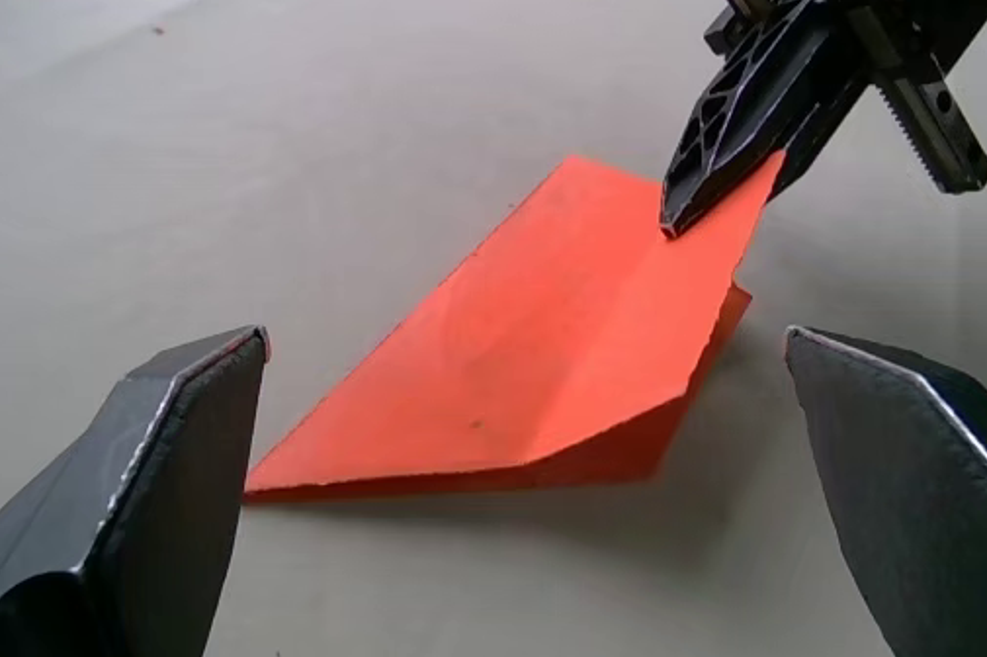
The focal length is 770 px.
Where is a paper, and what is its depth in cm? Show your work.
Location: (544, 370)
Edge pixels: (456, 268), (654, 468)
Size in the image = √((654 - 456)² + (468 - 268)²) = 281 px
Physical size ≈ 7.4 cm
Depth = focal length × physical size / size in the image = 770 × 7.4 / 281 = 20.3 cm
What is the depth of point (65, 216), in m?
0.19
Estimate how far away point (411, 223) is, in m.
0.22
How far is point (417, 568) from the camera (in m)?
0.16
